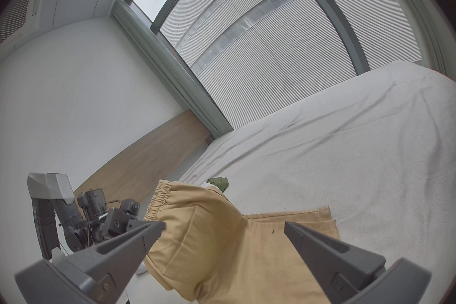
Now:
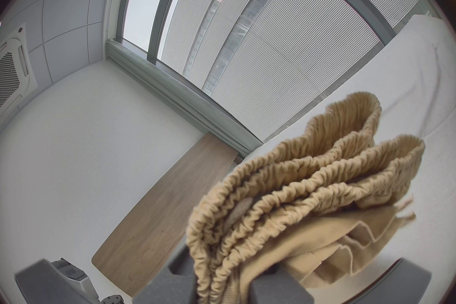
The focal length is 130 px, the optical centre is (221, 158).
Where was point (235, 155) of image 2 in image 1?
[207, 135]
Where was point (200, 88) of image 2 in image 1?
[189, 67]
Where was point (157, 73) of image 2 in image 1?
[156, 44]
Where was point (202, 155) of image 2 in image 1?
[179, 127]
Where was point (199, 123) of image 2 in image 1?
[182, 99]
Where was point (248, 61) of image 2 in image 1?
[239, 57]
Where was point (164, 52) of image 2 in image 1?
[168, 27]
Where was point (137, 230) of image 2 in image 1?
[110, 182]
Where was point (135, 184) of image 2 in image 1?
[114, 140]
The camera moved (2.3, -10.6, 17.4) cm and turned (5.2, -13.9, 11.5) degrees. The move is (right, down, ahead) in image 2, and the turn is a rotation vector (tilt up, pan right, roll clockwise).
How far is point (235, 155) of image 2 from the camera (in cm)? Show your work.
In image 1: (207, 135)
Lens distortion: small
With the camera's turn undone = (207, 135) rotated by (-5.2, 13.9, -11.5) degrees = (235, 147)
Disparity in y = 147 - 155 = -8 px, too small to triangulate
Depth by eye: about 133.7 cm
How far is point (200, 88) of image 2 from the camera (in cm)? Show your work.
In image 1: (189, 67)
Lens distortion: too large to triangulate
Depth by eye: about 123.0 cm
